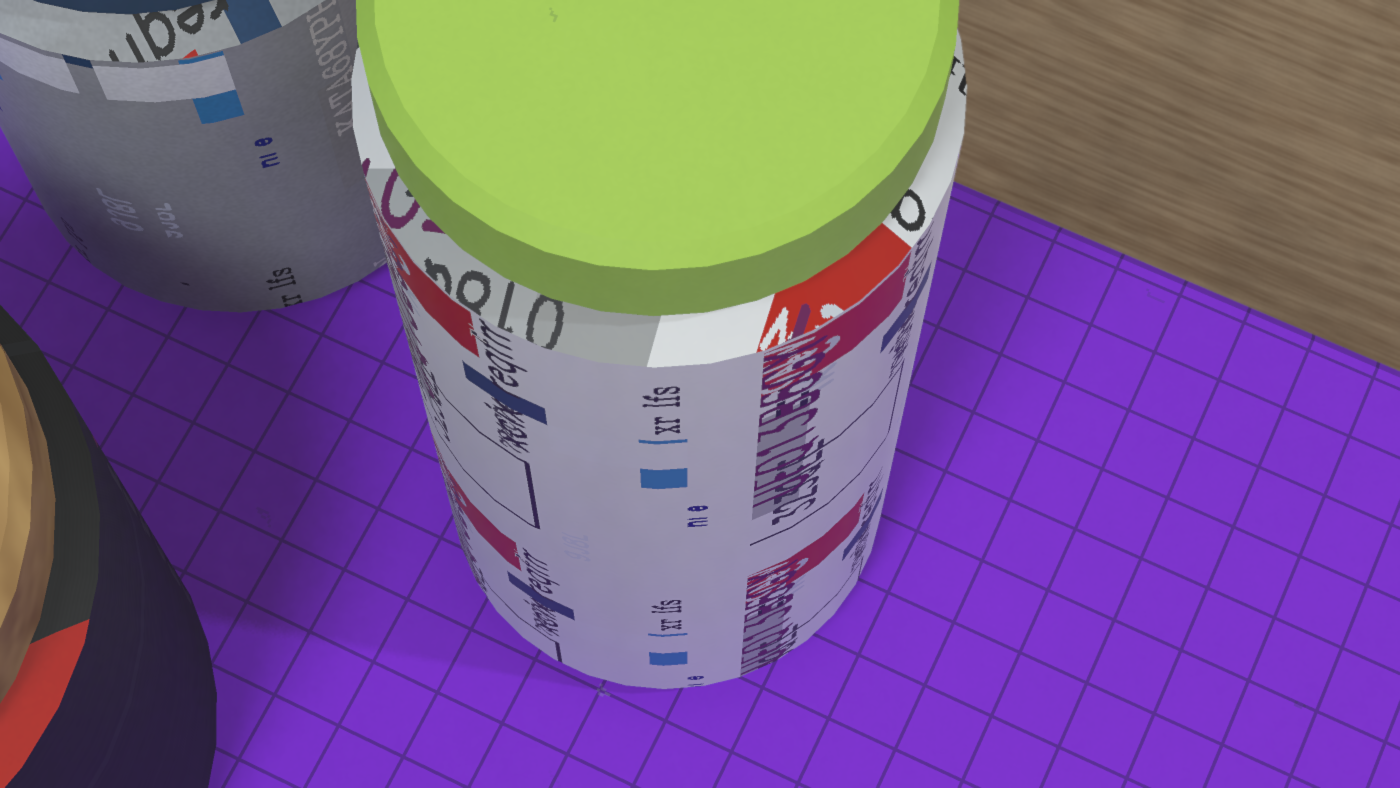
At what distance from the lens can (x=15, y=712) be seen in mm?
287

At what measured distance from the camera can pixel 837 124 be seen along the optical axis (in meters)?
0.246

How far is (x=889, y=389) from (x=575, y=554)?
47 mm

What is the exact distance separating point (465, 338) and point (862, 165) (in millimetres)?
50

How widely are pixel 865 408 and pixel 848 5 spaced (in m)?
0.061

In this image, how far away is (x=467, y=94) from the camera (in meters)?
0.247

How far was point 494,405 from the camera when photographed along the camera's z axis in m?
0.284

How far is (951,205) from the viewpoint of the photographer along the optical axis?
0.409 meters

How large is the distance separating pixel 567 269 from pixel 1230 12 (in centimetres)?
101.5

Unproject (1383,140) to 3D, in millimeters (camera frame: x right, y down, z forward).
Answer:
(317, -118, 1186)

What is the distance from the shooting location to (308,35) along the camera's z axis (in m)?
0.330

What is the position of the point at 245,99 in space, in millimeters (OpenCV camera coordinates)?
(-60, -39, 335)

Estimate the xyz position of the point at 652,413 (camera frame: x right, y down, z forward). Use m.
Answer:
(-0.005, 0.002, 0.270)

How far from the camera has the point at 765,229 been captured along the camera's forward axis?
242 mm

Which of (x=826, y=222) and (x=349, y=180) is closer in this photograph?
(x=826, y=222)

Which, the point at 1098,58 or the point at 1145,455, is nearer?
the point at 1145,455

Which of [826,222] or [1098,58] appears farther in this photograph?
[1098,58]

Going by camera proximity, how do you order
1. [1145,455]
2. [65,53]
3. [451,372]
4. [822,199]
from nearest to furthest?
1. [822,199]
2. [451,372]
3. [65,53]
4. [1145,455]

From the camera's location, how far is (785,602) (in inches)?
13.73

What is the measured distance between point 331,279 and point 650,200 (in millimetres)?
158

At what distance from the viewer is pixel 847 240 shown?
0.252 meters

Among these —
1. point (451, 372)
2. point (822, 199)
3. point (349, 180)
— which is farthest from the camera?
point (349, 180)

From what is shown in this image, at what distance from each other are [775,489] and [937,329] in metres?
0.106
